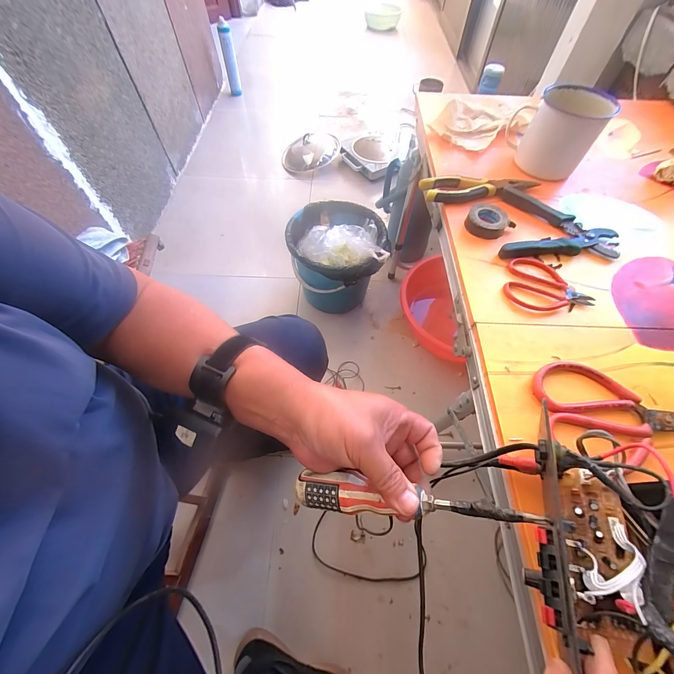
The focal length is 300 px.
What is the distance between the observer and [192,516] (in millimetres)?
672

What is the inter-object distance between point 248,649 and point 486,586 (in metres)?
0.50

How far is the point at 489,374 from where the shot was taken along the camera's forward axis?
0.33 m

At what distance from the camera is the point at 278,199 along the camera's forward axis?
4.956 feet

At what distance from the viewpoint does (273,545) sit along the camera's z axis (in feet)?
2.25

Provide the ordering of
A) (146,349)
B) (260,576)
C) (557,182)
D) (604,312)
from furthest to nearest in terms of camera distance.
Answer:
(260,576), (557,182), (604,312), (146,349)

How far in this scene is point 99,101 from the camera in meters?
0.93

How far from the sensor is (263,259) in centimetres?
116.0

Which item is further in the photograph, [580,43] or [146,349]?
[580,43]

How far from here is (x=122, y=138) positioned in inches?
41.27

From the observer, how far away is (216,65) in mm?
1919

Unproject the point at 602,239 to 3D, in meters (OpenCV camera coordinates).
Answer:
(0.362, -0.133, 0.415)

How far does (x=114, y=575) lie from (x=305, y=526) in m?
0.53

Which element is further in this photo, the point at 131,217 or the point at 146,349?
the point at 131,217

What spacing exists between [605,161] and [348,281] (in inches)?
21.53

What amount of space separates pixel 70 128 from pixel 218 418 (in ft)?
3.43

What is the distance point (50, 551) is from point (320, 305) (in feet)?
2.91

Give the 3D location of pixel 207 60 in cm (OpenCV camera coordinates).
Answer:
(-74.0, -158.5, 175.0)

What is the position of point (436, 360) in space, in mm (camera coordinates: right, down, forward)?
(300, 71, 923)

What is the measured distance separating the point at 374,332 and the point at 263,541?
2.079ft

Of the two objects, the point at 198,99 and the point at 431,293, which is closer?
the point at 431,293

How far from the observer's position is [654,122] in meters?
0.58

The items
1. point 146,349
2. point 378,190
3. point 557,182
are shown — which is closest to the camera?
point 146,349
